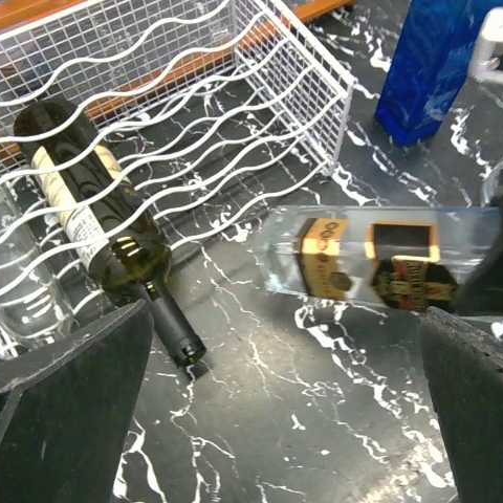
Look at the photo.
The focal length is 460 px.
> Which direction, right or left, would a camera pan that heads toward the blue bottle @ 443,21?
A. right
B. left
A
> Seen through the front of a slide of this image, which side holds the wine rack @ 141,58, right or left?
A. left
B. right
A
